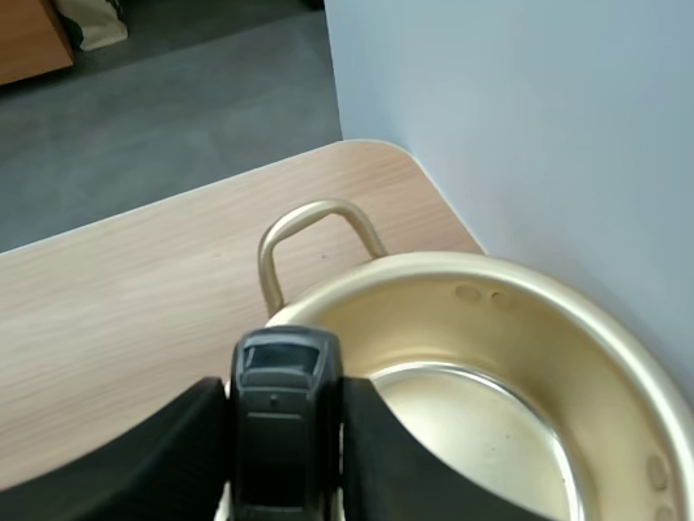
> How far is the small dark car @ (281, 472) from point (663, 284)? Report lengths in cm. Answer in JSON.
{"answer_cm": 14.9}
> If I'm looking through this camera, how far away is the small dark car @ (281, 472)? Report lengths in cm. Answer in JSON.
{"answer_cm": 10.5}
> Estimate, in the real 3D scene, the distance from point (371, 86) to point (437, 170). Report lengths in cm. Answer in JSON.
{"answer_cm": 11.0}
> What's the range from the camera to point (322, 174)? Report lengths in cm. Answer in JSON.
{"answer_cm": 35.5}
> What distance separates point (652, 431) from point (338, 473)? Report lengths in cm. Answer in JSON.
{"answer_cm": 12.0}
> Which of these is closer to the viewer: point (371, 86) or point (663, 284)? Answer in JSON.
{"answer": "point (663, 284)"}
